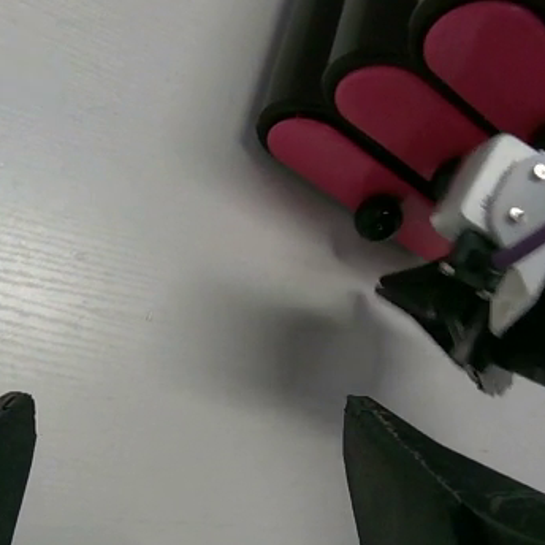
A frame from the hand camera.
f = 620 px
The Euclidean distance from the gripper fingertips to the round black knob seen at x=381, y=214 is 27.9 cm.
